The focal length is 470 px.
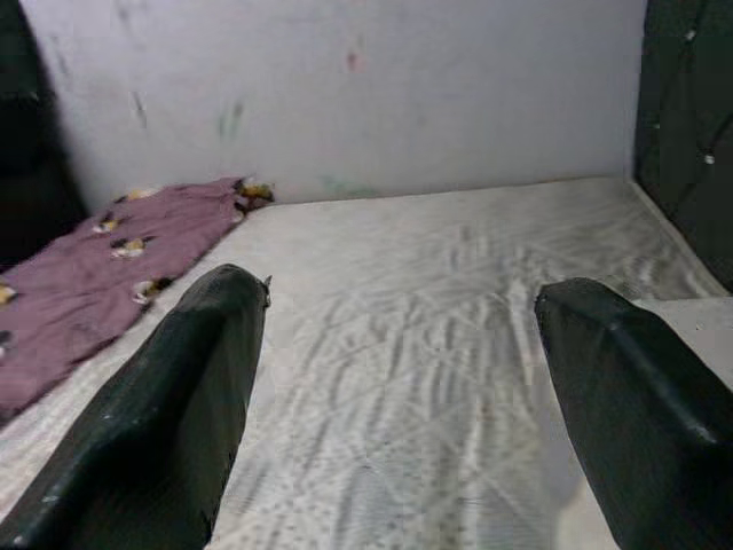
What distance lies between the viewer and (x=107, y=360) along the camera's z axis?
2.871ft

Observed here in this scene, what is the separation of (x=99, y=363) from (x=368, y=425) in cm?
56.0

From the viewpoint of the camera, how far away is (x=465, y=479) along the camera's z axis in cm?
52.7

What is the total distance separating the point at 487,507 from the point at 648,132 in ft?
2.99

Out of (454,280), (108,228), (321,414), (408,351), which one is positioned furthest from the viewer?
(108,228)

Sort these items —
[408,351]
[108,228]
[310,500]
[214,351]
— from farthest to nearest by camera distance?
[108,228]
[408,351]
[310,500]
[214,351]

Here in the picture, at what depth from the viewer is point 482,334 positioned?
0.75 meters

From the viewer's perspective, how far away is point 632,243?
893 mm

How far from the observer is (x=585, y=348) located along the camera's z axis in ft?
0.27

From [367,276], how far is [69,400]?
57.1cm

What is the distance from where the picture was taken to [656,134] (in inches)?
38.46

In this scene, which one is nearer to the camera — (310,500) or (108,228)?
(310,500)

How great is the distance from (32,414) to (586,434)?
3.044ft

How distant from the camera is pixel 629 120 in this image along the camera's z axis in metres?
1.13

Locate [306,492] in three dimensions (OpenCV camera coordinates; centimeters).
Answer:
(-6.8, 25.7, 54.4)

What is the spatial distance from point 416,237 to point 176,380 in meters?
1.05

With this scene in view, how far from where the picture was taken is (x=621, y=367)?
7.1cm

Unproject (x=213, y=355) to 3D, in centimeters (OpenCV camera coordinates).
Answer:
(-2.2, 1.2, 6.9)

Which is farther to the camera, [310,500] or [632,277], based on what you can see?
[632,277]

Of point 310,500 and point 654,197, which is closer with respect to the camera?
point 310,500

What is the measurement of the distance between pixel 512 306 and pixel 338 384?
325 millimetres

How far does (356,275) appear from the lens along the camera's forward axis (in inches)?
38.91

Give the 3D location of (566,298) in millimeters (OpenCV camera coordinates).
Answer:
(39, 5, 91)
